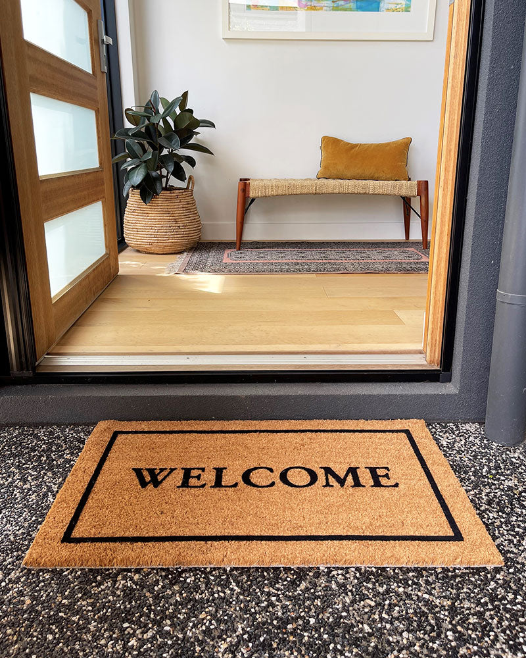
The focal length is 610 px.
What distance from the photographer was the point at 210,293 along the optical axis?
270 cm

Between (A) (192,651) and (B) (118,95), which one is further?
(B) (118,95)

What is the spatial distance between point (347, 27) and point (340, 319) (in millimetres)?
2367

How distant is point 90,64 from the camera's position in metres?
2.55

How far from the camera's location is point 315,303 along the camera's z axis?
254 centimetres

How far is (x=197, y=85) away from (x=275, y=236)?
3.55 ft

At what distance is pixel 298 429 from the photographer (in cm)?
161

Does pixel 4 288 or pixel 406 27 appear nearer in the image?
pixel 4 288

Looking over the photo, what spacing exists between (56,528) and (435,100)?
3646mm

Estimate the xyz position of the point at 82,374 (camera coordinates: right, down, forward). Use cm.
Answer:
(-50, 13, 170)

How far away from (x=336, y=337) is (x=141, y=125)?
6.35 ft

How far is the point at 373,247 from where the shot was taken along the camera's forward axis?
3.84m

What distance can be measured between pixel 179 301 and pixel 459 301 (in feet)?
4.22

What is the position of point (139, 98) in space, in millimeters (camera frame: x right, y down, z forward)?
(-782, -1461, 3857)

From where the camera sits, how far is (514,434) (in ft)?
5.09

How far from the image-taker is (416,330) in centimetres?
215

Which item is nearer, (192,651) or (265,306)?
(192,651)

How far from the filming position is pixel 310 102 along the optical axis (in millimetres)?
3934

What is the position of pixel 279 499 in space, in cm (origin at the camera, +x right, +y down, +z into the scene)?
(3, 37, 131)

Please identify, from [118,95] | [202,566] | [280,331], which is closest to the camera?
[202,566]

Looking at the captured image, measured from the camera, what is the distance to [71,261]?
7.40 feet

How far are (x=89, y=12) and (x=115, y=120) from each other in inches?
49.8

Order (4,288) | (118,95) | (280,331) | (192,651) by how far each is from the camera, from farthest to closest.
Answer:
(118,95) > (280,331) > (4,288) > (192,651)
